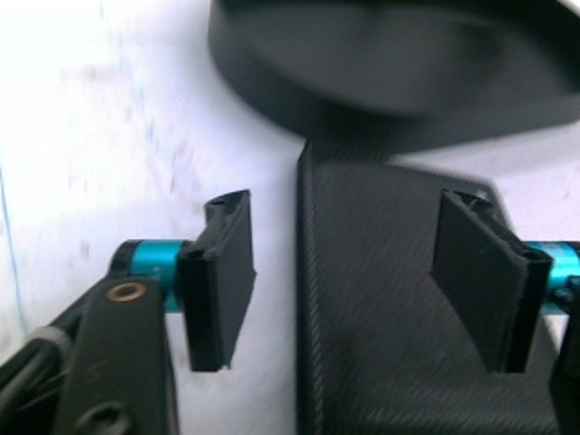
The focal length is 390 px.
Given point <339, 42> and point <553, 29>, the farther one from the lens is point <553, 29>.
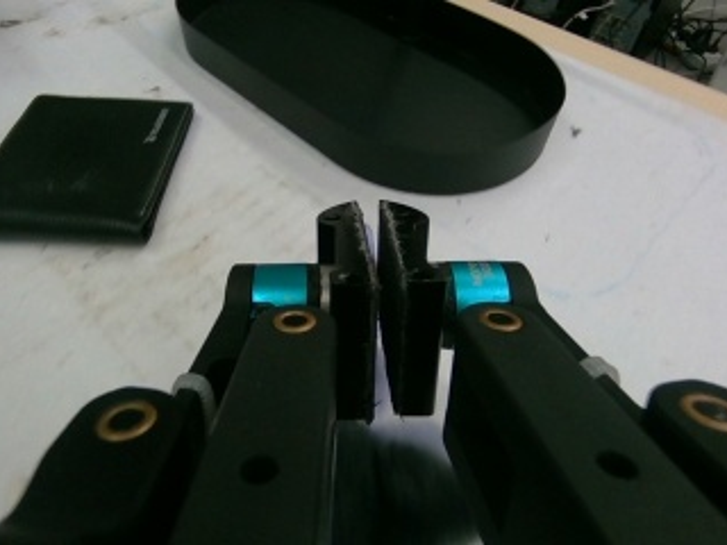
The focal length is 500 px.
Given point <507, 207> and point <89, 230>, the farther one from the lens is point <507, 207>.
